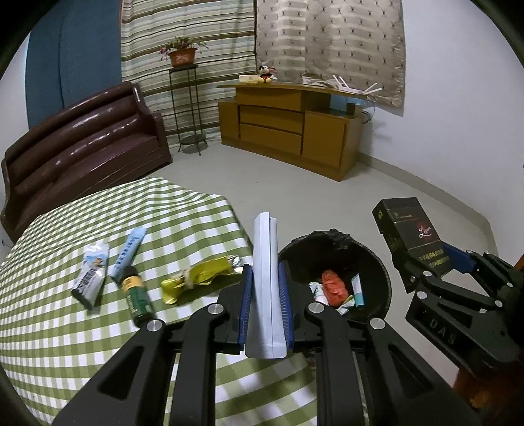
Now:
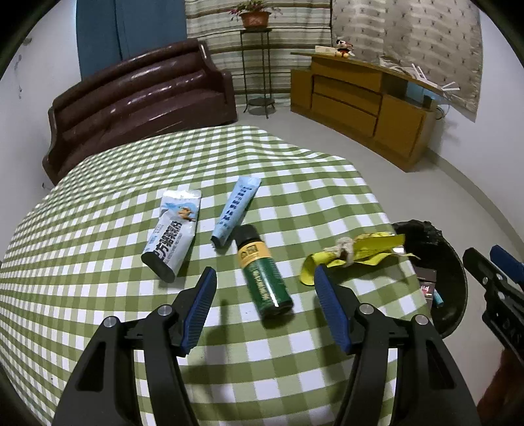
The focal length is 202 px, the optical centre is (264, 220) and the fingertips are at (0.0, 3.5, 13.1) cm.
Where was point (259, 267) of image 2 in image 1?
[130, 293]
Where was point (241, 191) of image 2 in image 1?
[130, 241]
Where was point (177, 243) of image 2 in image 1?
[91, 283]
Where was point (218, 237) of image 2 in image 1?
[114, 277]
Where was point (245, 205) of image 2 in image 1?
[134, 251]
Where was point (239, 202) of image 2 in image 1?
[128, 249]
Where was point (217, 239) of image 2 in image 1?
[114, 278]
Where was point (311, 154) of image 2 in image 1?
[196, 197]
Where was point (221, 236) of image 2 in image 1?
[116, 275]
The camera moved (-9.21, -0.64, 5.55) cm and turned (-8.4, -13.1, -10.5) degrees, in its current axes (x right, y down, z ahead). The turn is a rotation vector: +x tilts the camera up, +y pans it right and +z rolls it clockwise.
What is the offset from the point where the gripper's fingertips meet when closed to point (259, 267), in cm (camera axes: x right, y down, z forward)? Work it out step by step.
In image 1: (130, 293)
Lens distortion: too large to triangulate
Estimated depth ≈ 12.4 cm
Right of the camera = (x - centre x) * depth / focal length = (259 - 264) * 12.4 / 202 = -0.3 cm
Down from the camera = (y - centre y) * depth / focal length = (267 - 220) * 12.4 / 202 = 2.9 cm
Offset = (right, down, depth) - fingertips = (-0.3, 2.9, 12.4) - (0.0, 3.5, 13.1) = (-0.3, -0.6, -0.7) cm
Between the fingers? yes
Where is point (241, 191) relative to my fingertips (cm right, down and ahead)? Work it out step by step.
In image 1: (130, 241)
Lens distortion: too large to triangulate
Estimated depth ≈ 18.5 cm
Right of the camera = (x - centre x) * depth / focal length = (241 - 264) * 18.5 / 202 = -2.1 cm
Down from the camera = (y - centre y) * depth / focal length = (191 - 220) * 18.5 / 202 = -2.7 cm
Offset = (right, down, depth) - fingertips = (-2.1, -2.7, 18.5) - (0.0, 3.5, 13.1) = (-2.1, -6.2, 5.4) cm
Between the fingers? no
